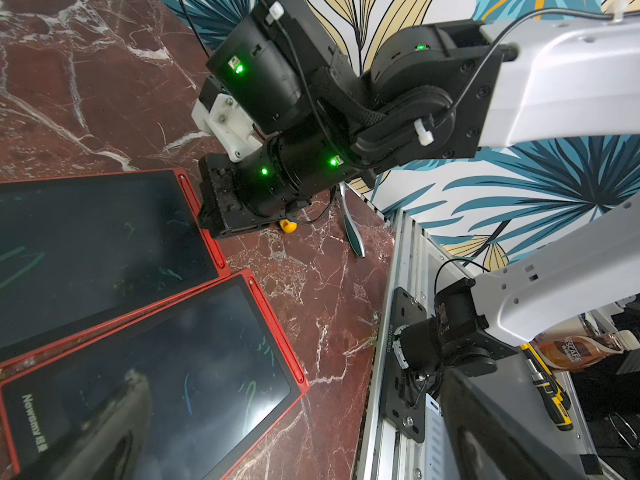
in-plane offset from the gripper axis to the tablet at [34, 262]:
Left 21.4 cm, then down 5.3 cm.
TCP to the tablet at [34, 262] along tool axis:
13.7 cm.
